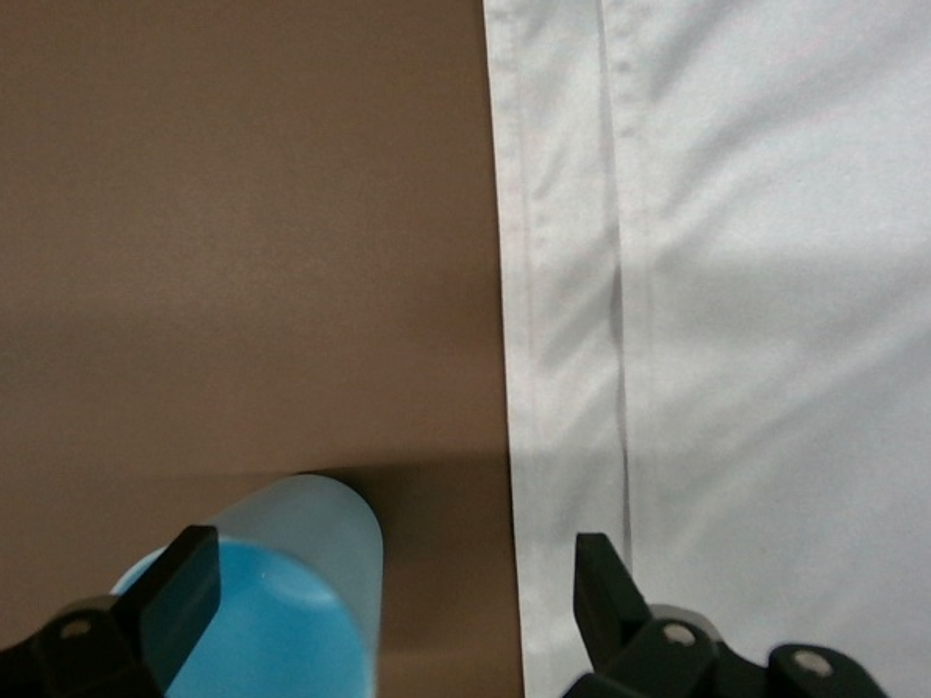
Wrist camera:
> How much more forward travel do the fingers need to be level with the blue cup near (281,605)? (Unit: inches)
~2.2 in
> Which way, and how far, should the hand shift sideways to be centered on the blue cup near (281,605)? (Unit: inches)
1.8 in left
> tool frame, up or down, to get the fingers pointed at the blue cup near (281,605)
down
